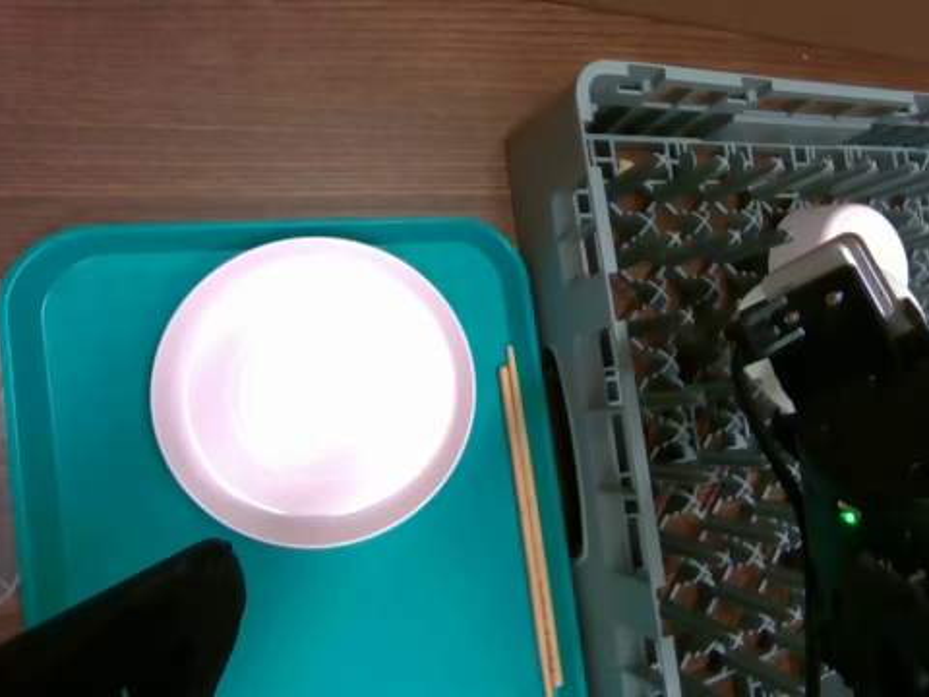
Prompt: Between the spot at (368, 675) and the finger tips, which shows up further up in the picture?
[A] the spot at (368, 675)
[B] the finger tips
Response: B

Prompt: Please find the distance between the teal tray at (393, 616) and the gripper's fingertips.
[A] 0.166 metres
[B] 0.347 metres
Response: B

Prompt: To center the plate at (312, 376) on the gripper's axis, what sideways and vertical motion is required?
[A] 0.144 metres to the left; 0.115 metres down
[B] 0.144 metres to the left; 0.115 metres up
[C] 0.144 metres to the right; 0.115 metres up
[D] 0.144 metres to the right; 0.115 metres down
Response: A

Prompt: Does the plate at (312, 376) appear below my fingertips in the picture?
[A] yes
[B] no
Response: B

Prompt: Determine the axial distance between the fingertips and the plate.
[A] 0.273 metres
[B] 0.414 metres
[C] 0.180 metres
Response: A

